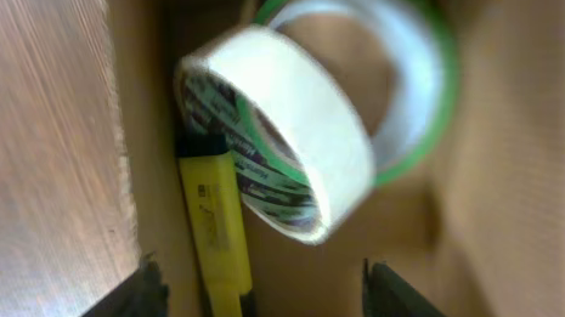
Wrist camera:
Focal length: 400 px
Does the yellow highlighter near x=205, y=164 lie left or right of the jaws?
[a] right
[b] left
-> b
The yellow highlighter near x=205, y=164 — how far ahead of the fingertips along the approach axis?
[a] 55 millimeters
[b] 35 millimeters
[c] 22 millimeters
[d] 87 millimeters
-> d
